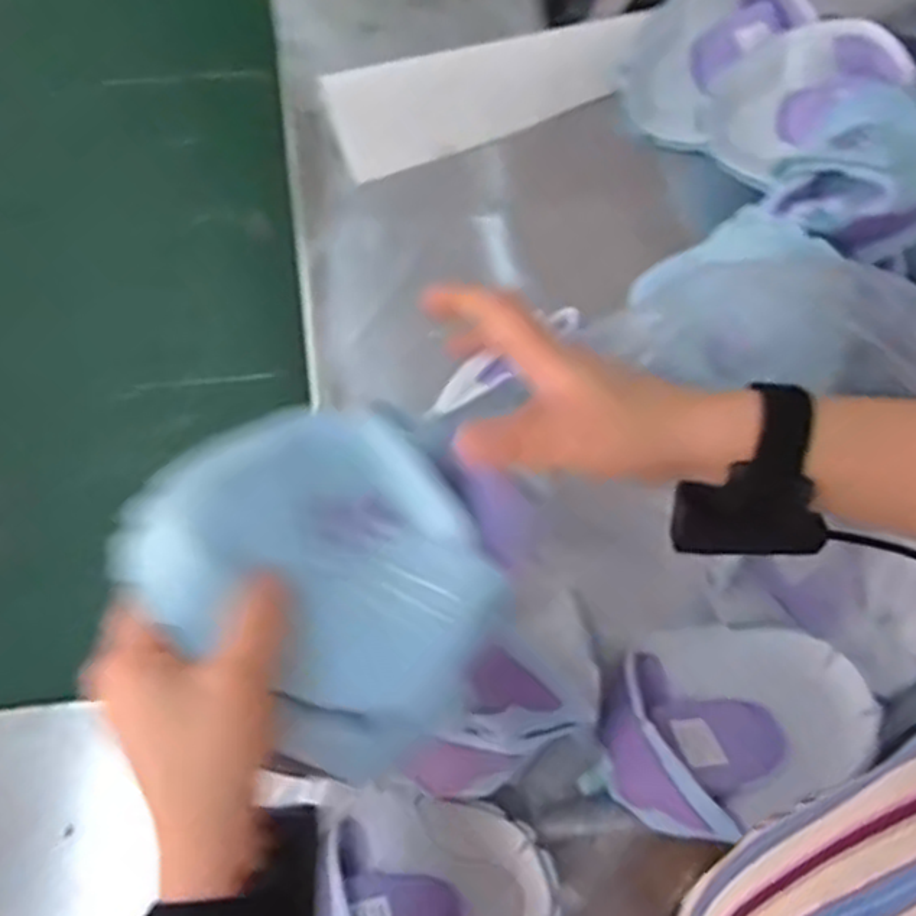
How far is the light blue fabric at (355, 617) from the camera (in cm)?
41.7
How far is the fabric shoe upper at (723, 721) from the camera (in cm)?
60.9
